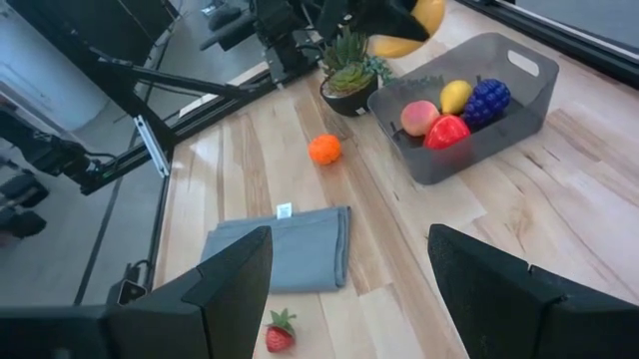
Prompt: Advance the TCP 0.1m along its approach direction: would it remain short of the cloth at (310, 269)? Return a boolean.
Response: true

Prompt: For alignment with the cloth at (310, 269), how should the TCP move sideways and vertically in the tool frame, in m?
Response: left 0.025, down 0.189

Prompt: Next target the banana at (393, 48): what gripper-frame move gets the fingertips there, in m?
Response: right 0.072, up 0.069, forward 0.305

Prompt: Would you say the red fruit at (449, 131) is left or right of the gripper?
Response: right

